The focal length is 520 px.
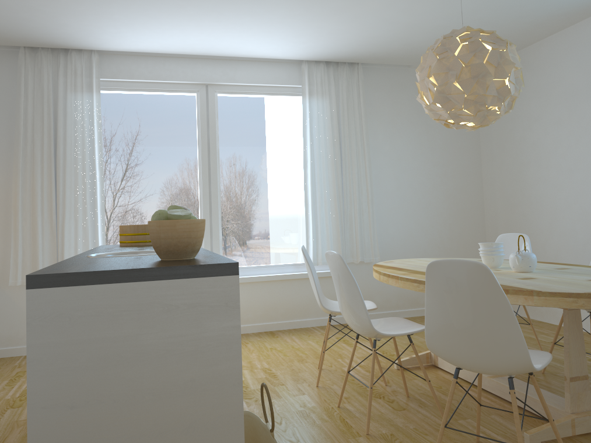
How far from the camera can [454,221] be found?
5.73 m

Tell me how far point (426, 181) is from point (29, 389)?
4.80 m

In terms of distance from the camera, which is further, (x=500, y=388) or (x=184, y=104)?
(x=184, y=104)

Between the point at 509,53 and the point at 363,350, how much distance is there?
2.50 m

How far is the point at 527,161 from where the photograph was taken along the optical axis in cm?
513

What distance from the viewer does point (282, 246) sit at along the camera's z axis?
529cm

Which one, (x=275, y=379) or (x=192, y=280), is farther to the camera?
(x=275, y=379)

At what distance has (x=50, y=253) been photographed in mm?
4539

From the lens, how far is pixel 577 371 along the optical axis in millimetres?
2553

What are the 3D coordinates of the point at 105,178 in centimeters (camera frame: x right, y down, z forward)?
(-178, -41, 483)

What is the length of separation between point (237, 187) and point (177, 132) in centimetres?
80

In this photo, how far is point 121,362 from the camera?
152cm

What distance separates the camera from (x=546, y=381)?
3317 millimetres

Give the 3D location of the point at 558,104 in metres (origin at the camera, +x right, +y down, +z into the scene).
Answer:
(2.42, -1.08, 4.70)

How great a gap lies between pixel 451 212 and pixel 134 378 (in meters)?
4.76

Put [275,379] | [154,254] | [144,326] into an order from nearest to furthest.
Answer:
[144,326]
[154,254]
[275,379]

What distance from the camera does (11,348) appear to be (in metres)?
4.52

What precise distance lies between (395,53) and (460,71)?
2321 millimetres

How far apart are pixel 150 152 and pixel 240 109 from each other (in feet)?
3.23

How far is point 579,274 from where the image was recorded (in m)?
2.78

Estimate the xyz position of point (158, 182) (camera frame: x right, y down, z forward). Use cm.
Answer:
(-132, -37, 496)

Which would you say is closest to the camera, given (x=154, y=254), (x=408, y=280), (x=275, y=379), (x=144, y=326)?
(x=144, y=326)
